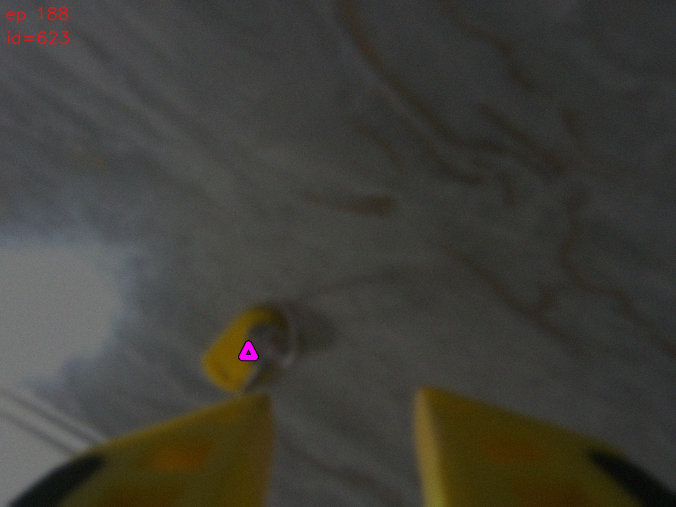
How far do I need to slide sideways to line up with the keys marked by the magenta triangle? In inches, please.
1.2 left
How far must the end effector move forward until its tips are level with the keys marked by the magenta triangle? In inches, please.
1.6
